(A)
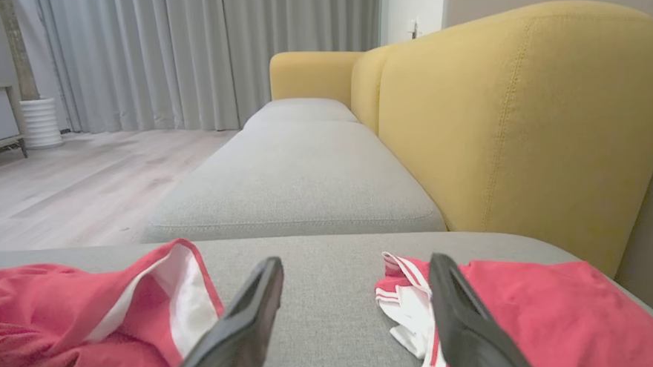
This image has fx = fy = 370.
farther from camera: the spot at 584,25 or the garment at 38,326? spot at 584,25
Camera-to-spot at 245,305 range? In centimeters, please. 8.9
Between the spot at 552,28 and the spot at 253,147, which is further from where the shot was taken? spot at 253,147
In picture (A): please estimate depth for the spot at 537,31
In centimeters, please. 54.2
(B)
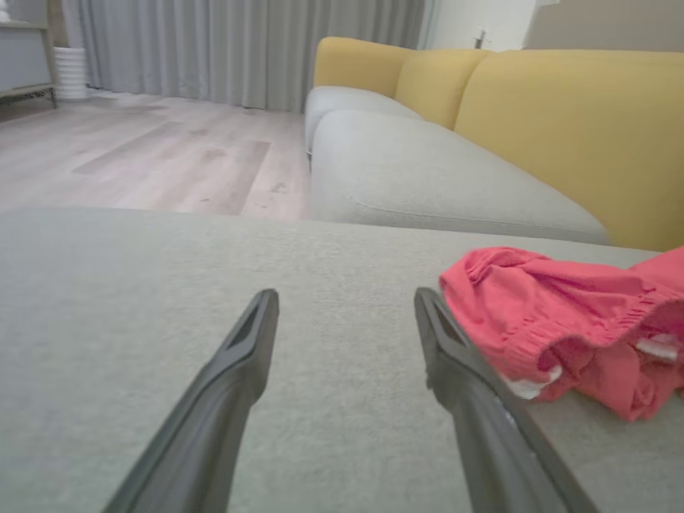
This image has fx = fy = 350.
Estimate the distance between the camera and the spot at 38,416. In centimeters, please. 16.2
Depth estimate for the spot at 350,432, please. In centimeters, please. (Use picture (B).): 17.6
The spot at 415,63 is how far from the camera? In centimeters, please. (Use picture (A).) 106.4
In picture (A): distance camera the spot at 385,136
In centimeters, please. 144.5
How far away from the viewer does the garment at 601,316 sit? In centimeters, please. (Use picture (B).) 20.9
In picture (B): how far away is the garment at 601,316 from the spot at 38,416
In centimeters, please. 31.5
